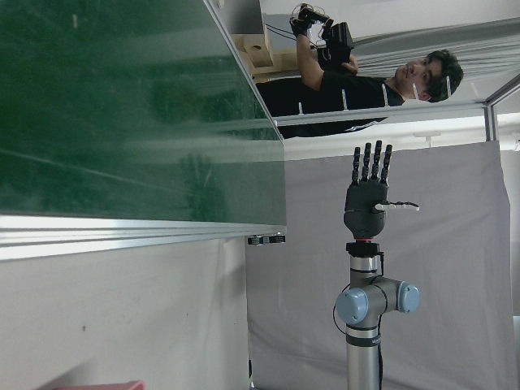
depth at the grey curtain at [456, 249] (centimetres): 131.5
